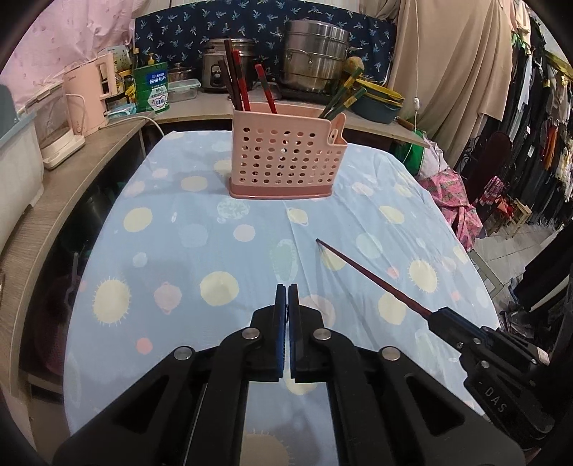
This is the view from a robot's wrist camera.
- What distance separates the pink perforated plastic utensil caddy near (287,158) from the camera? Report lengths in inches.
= 12.4
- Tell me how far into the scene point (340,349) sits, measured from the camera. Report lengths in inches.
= 2.8
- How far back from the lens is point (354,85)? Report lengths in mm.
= 731
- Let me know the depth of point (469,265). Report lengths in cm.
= 33.2
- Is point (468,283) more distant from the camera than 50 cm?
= No.
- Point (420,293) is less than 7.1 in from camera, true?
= No.
